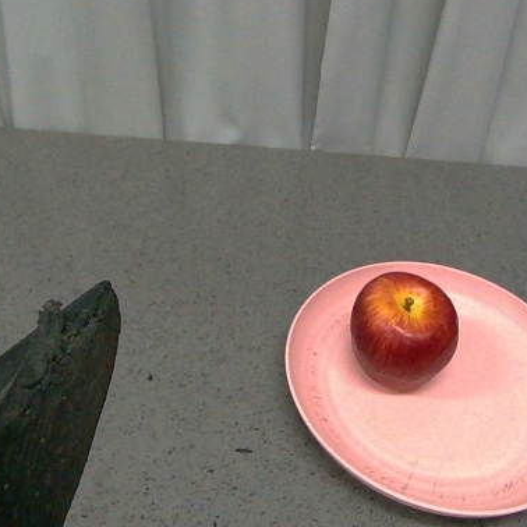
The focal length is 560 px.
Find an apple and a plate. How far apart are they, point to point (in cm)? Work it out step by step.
Apple: pixel (405, 325), depth ~ 38.9 cm
Plate: pixel (492, 437), depth ~ 39.4 cm
Offset across the image ~ 10.3 cm
Depth offset = 39.4 - 38.9 = 0.5 cm
Total distance = sqrt(offset across the image**2 + depth offset**2) = sqrt(10.3**2 + 0.5**2) = 10.3 cm
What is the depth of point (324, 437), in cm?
37.1
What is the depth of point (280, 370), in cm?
43.9
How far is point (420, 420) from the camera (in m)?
0.402
